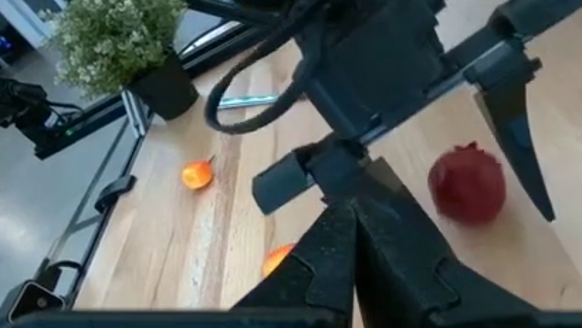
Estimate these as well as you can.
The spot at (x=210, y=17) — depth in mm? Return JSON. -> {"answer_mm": 788}
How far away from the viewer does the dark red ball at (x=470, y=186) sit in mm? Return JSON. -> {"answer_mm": 273}
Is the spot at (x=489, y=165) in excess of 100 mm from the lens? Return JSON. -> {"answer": true}
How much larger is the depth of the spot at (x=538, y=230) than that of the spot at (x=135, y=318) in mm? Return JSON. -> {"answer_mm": 227}
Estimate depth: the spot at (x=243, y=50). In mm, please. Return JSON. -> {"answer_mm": 714}
